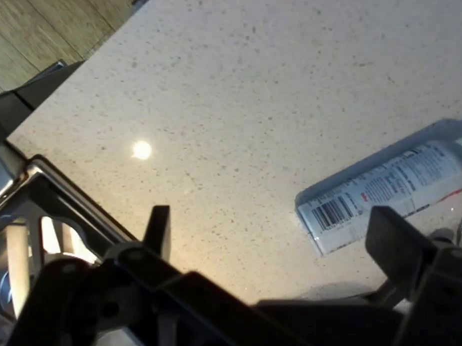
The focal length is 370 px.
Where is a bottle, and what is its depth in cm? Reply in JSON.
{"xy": [426, 175], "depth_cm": 33.6}
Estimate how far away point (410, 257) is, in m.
0.128
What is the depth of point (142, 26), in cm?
32.4
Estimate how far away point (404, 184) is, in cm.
34.0
